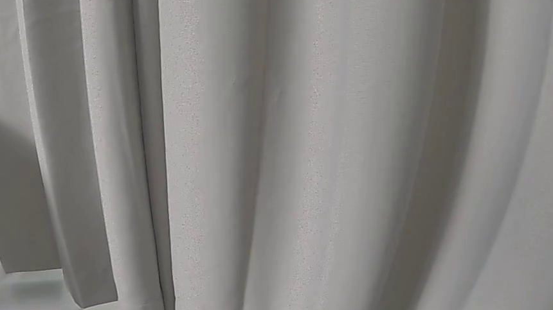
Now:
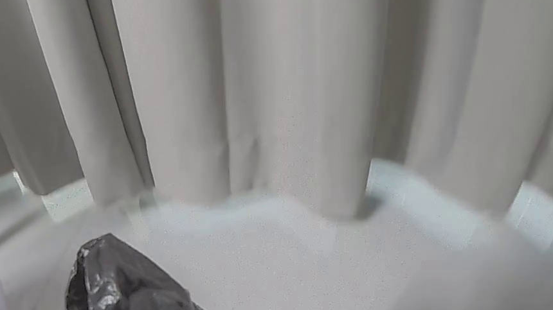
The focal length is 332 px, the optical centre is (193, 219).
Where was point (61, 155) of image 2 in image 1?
[103, 281]
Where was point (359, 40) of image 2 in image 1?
[359, 287]
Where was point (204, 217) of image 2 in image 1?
out of view
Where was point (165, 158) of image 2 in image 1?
out of view
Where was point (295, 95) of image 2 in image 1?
[302, 304]
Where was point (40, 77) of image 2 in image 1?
[99, 222]
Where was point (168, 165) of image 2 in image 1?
out of view
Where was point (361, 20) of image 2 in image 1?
[363, 273]
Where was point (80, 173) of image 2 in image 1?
[117, 296]
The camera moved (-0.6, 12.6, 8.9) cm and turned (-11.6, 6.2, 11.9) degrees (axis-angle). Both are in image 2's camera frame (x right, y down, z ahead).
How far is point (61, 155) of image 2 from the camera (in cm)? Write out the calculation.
Same point in image 1: (103, 281)
Lens distortion: too large to triangulate
Estimated depth ≈ 46.9 cm
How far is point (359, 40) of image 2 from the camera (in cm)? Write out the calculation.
Same point in image 1: (359, 287)
Lens distortion: too large to triangulate
Estimated depth ≈ 24.8 cm
